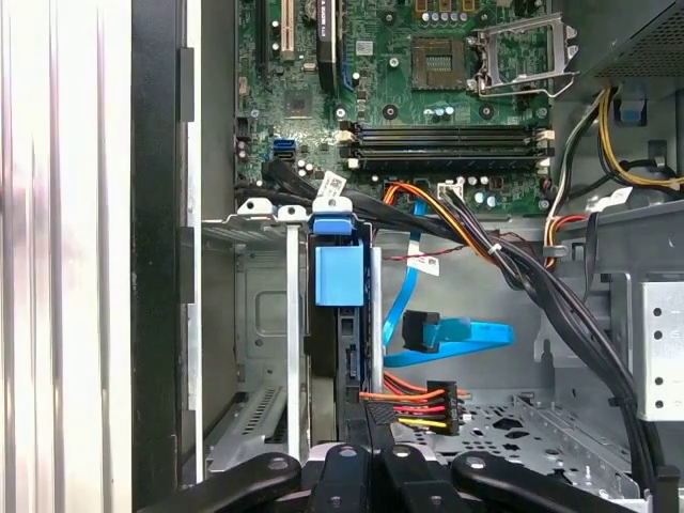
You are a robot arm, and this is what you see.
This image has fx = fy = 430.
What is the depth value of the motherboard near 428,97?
0.331 meters.
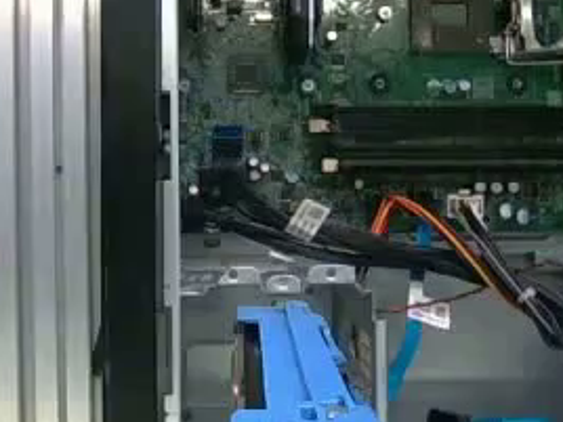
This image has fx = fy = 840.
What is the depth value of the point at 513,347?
0.474 meters.
